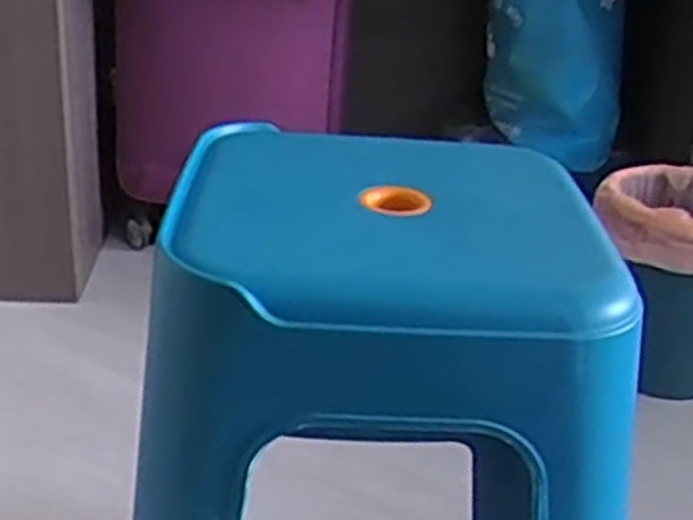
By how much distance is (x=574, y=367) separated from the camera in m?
0.533

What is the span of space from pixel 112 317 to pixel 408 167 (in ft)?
3.099

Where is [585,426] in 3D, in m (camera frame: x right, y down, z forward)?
(0.141, 0.098, 0.560)

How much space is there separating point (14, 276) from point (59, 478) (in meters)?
0.492

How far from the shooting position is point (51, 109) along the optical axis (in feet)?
4.886

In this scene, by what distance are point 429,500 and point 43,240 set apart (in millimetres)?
780

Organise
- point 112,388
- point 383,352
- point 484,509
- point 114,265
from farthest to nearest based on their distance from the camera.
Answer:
point 114,265, point 112,388, point 484,509, point 383,352

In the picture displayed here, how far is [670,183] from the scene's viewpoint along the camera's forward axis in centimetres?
141.3

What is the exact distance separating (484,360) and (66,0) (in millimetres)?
1156

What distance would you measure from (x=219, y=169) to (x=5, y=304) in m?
0.929

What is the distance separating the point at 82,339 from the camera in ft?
4.823

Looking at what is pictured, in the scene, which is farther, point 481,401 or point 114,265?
point 114,265

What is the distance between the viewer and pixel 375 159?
0.740 metres

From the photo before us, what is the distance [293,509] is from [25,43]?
2.632ft

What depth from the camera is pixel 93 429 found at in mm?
1241

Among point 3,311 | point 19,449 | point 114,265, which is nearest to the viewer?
point 19,449

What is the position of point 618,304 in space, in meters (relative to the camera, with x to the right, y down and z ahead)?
(0.157, 0.026, 0.546)

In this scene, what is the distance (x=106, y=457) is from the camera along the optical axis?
1193 millimetres

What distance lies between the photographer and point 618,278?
0.574m

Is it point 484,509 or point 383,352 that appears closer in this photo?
point 383,352

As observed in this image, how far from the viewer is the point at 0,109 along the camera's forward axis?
1432 mm

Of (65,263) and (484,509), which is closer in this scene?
(484,509)

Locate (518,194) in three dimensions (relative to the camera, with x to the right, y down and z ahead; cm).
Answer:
(12.2, -4.6, 67.2)
